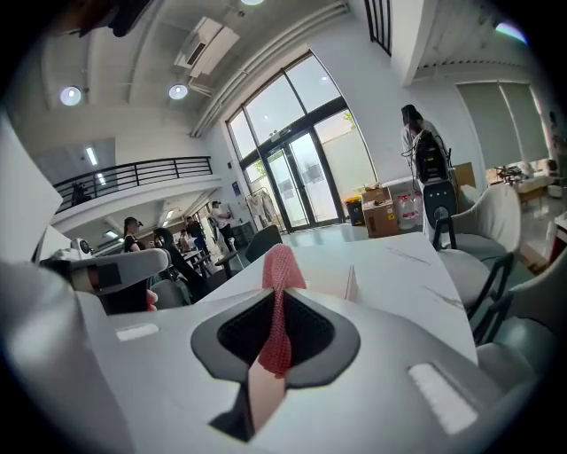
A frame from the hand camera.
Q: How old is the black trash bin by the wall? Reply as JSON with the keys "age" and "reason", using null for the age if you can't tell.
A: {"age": null, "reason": "A photo can't show how old the bin is."}
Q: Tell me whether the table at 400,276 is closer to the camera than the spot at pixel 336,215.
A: yes
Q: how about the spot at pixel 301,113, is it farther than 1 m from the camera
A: yes
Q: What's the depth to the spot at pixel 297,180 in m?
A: approx. 3.22 m
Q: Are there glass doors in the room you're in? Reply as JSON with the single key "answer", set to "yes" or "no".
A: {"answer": "yes"}
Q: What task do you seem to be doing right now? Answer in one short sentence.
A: I seem to be picking up or moving a pinkish-red cloth with the gripper over a white table.
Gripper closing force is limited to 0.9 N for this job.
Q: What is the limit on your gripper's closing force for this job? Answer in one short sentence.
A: The gripper closing force is limited to 0.9 N.
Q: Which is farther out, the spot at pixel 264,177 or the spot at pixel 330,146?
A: the spot at pixel 264,177
